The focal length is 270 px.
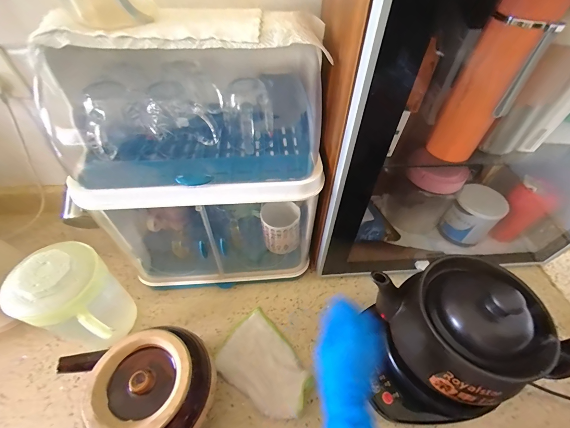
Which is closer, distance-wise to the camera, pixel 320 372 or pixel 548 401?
pixel 320 372

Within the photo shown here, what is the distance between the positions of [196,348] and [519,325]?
0.471 m

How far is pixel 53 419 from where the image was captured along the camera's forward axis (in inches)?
17.77

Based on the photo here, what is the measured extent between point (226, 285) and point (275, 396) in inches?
9.01

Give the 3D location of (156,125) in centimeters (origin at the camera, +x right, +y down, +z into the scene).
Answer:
(-18.3, -12.6, 39.2)

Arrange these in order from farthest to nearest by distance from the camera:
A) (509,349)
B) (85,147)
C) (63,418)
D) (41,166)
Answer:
1. (41,166)
2. (63,418)
3. (85,147)
4. (509,349)

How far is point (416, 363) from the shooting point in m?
0.442

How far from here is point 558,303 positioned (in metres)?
0.601

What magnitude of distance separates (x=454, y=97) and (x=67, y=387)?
2.509 feet

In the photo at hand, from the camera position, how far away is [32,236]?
65.5 cm

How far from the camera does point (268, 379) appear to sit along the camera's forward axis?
49.6cm

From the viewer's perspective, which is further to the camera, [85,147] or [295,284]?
[295,284]

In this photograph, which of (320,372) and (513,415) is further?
(513,415)

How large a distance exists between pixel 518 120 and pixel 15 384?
3.006ft

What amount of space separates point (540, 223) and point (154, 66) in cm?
86.0

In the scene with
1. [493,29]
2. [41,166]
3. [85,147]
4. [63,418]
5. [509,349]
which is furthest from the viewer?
[41,166]

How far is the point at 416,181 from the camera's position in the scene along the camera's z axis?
574mm

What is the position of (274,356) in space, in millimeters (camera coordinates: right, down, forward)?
(-20, 269, 517)

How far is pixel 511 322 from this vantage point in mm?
376

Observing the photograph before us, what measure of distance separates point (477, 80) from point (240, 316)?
0.551 m

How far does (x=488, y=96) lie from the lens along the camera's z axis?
0.340m

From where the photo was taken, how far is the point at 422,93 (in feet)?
1.537

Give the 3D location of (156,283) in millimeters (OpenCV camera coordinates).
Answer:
(-267, 144, 570)
